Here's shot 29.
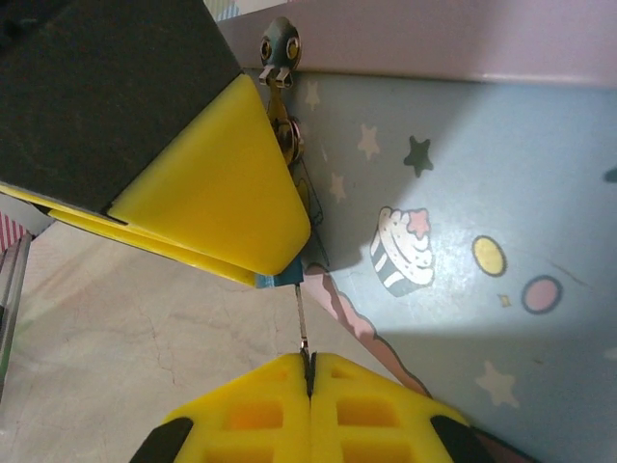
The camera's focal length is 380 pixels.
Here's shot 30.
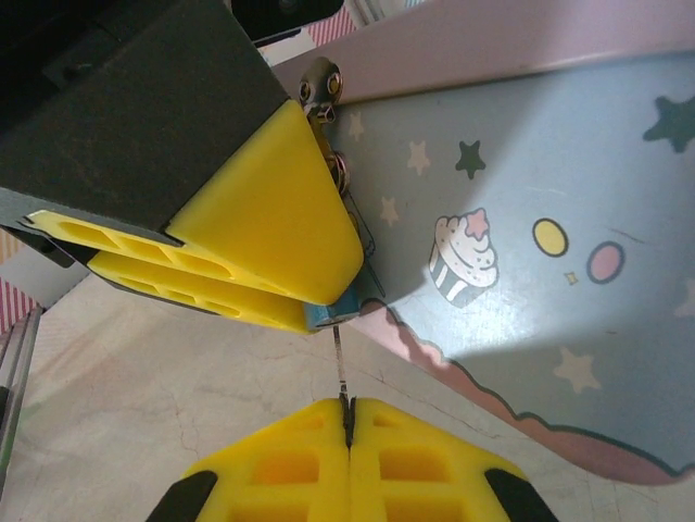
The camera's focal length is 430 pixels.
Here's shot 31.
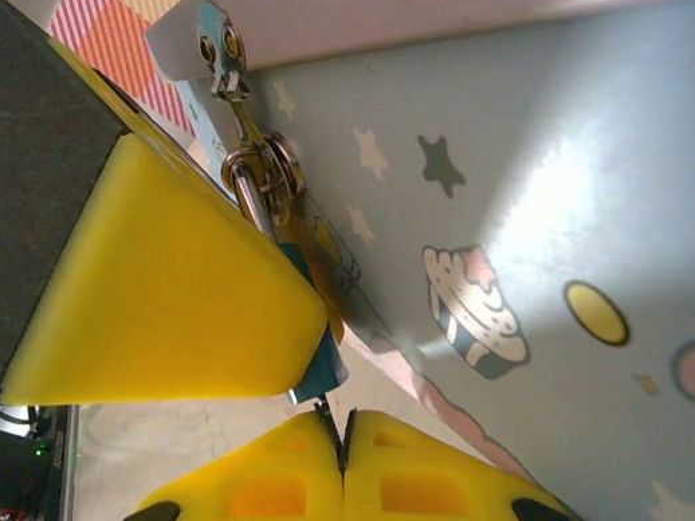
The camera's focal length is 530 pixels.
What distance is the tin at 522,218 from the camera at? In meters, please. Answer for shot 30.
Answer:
0.066 m
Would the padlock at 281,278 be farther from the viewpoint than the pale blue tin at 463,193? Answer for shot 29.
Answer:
yes
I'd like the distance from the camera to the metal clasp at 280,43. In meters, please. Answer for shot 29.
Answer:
0.090 m
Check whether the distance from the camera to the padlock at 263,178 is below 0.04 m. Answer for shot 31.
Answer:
no
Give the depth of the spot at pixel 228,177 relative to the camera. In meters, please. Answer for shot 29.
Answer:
0.075 m
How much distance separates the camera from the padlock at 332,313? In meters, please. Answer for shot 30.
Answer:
0.097 m
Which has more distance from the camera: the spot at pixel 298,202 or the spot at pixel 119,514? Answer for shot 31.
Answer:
the spot at pixel 119,514
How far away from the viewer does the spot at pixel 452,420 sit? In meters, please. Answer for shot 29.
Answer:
0.062 m
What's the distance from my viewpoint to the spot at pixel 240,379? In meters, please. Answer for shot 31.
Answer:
0.076 m
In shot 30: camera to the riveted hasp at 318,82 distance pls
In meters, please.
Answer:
0.104 m
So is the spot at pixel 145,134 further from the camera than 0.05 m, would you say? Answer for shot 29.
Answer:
yes
